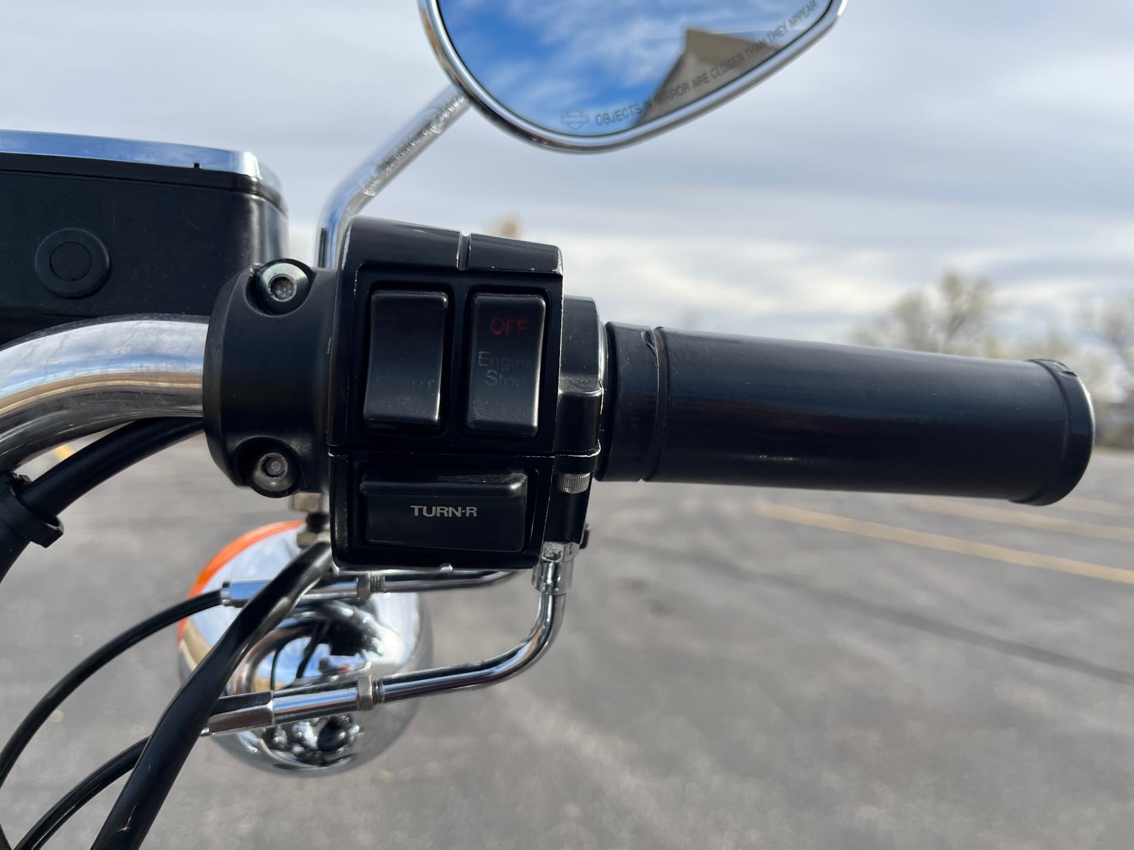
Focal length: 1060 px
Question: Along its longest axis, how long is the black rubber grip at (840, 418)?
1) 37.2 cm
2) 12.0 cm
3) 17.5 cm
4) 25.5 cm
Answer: 2

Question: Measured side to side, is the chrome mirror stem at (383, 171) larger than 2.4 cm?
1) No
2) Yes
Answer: 1

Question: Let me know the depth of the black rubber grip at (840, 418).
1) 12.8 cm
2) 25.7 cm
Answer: 2

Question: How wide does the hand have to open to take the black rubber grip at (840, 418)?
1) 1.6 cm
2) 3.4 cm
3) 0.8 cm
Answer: 2

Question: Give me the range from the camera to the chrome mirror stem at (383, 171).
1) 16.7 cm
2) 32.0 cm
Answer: 2

